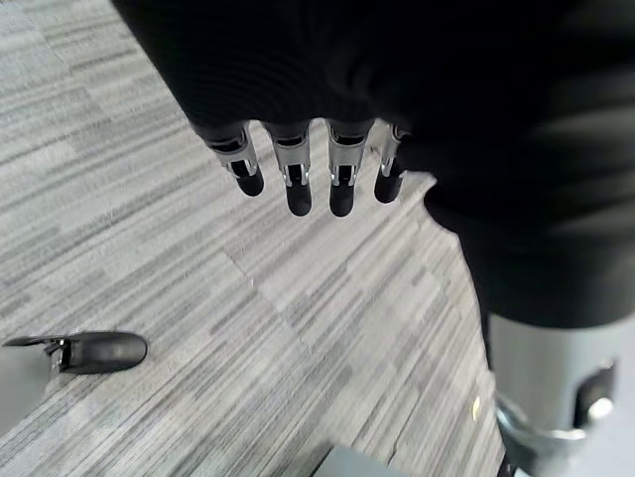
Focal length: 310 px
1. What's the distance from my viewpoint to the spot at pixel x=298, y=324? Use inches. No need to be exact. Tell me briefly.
The range from the camera to the spot at pixel x=298, y=324 is 26 inches.
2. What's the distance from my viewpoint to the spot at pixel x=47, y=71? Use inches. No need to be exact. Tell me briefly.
The range from the camera to the spot at pixel x=47, y=71 is 21 inches.
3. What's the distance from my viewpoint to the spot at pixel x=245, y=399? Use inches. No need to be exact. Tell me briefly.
The range from the camera to the spot at pixel x=245, y=399 is 23 inches.
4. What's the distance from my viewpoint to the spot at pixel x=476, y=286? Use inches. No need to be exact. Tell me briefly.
The range from the camera to the spot at pixel x=476, y=286 is 3 inches.
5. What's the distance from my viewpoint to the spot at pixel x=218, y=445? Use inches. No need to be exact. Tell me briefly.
The range from the camera to the spot at pixel x=218, y=445 is 21 inches.
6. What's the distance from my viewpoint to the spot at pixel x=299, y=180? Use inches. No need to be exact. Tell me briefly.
The range from the camera to the spot at pixel x=299, y=180 is 6 inches.
